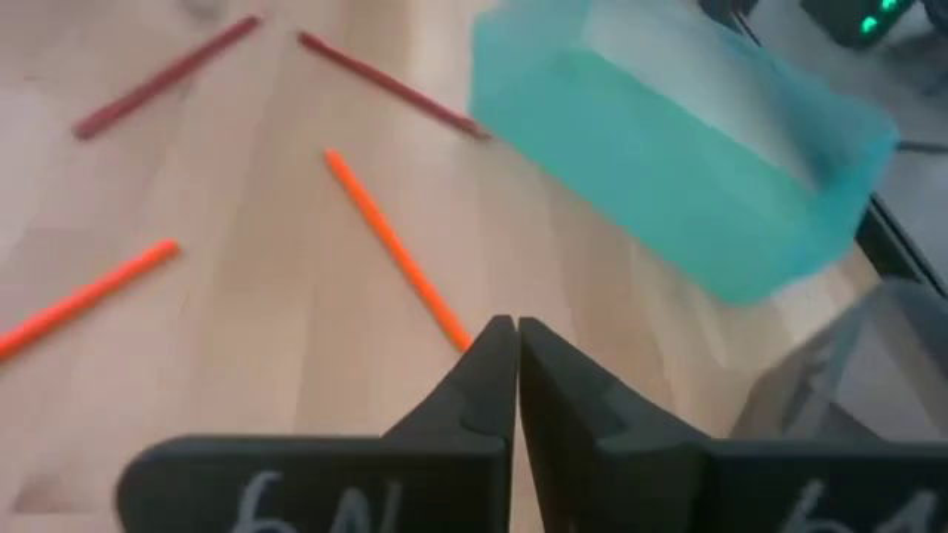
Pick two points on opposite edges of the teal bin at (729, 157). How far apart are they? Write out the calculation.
Real size ≈ 25.2 cm
Opposite edges: (476, 25), (853, 233)
Size in pixels = sqrt((853 - 476)^2 + (233 - 25)^2) = 431 px
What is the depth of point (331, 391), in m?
0.221
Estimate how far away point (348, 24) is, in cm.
40.1
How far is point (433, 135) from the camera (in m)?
0.338
